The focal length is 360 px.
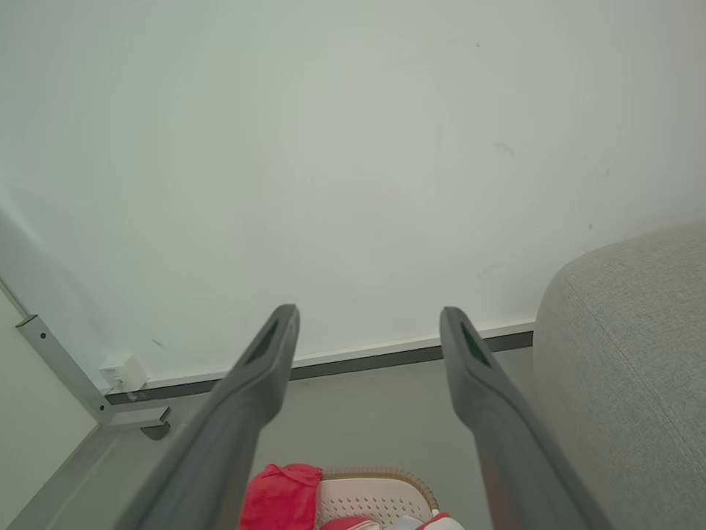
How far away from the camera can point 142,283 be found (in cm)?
86.0

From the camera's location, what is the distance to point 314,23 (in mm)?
580

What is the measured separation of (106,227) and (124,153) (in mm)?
183

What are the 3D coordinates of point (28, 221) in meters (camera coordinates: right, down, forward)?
(-0.740, -0.099, 0.837)

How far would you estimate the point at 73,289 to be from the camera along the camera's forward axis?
0.91m

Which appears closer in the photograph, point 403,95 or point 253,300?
point 403,95

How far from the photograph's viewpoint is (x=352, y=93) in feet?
2.01

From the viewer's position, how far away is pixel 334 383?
86.0cm

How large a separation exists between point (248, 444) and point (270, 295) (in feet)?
2.49

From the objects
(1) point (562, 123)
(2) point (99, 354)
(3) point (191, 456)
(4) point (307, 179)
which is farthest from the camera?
(2) point (99, 354)

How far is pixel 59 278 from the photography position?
2.941 ft

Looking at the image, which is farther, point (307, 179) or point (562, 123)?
point (307, 179)

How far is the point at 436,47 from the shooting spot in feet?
1.85

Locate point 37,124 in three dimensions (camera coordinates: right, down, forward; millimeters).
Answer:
(-620, -275, 731)

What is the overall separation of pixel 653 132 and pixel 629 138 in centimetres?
3.7

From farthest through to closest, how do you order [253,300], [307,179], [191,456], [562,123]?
[253,300]
[307,179]
[562,123]
[191,456]

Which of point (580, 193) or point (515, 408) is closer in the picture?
point (515, 408)

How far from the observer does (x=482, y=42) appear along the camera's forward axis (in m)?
0.55

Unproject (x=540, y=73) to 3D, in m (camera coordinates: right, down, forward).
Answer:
(0.286, -0.294, 0.551)

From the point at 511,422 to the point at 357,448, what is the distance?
26.89 inches

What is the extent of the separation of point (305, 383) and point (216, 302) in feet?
0.96

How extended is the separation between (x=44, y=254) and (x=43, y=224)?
0.268 ft

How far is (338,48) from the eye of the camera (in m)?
0.59
